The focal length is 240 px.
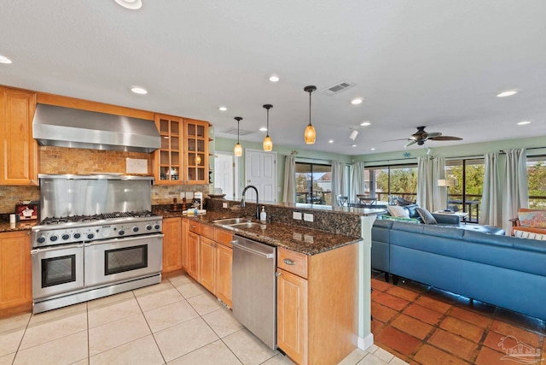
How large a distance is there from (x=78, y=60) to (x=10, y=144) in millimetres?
1503

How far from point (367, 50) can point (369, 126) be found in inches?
114

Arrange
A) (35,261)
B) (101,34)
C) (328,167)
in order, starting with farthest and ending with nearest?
(328,167) → (35,261) → (101,34)

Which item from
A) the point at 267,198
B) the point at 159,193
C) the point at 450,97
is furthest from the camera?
the point at 267,198

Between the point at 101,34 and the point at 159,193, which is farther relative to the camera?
the point at 159,193

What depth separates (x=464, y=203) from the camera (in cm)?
694

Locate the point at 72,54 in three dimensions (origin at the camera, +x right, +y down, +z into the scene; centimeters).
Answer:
(-167, -106, 199)

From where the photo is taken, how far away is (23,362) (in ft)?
6.09

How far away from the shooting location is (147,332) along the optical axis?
223 cm

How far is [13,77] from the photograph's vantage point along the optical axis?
7.87 ft

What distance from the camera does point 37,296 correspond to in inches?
98.9

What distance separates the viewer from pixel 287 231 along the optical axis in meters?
2.34

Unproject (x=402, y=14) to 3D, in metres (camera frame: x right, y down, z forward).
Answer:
(0.82, -1.06, 1.52)

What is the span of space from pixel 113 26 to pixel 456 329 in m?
3.80

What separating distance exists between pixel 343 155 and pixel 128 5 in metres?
8.69

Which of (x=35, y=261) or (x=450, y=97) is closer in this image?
(x=35, y=261)

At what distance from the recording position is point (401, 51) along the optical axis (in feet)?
6.40

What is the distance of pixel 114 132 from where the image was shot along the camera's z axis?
10.1 ft

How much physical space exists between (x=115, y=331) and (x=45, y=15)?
2551mm

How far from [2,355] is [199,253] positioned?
174 centimetres

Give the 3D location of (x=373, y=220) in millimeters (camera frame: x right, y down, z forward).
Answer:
(909, 340, 2172)

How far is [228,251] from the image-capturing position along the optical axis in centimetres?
250

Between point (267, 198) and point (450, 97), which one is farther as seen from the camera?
point (267, 198)
